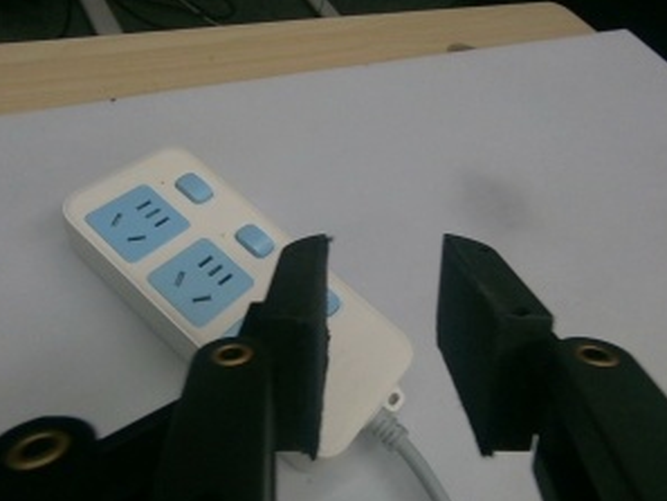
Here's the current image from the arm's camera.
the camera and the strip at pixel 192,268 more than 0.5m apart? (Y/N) N
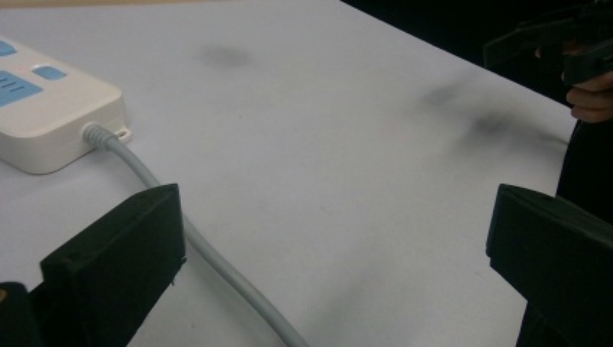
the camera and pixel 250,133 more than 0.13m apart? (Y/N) Y
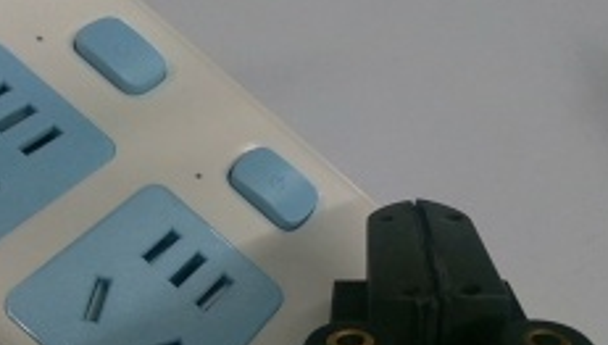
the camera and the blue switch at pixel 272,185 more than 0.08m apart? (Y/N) Y
